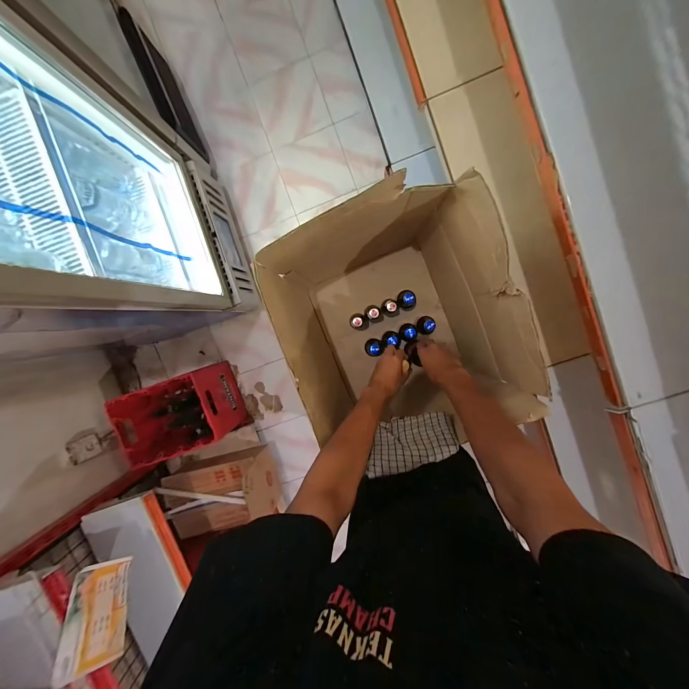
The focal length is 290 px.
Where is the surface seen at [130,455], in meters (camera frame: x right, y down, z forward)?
(-0.883, 0.459, 1.194)

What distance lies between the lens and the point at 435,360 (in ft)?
1.953

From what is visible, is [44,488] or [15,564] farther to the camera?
[44,488]

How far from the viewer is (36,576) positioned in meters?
0.646

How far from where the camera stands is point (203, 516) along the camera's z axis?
3.982 ft

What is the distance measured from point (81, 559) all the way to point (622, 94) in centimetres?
187.0

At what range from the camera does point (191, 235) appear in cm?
101.2

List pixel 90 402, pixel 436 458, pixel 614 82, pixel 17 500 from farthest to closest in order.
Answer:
pixel 90 402 → pixel 17 500 → pixel 614 82 → pixel 436 458

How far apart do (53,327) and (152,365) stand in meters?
0.475

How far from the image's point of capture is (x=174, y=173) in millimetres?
968

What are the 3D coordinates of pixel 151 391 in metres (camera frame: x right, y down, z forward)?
(-0.784, 0.190, 1.179)

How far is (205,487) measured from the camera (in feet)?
3.873

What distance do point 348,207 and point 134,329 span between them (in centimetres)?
137.4

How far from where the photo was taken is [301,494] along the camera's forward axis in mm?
363

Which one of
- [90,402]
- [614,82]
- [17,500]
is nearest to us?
[614,82]

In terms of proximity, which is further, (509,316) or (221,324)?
(221,324)

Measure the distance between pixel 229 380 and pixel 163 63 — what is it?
49.31 inches

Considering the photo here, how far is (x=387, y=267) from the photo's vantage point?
0.835 m

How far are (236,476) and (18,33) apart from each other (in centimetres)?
130.2

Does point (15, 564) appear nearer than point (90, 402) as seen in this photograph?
Yes

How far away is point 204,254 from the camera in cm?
102.3

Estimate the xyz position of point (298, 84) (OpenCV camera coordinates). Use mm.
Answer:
(-198, -1111, 1239)

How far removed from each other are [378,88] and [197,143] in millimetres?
734
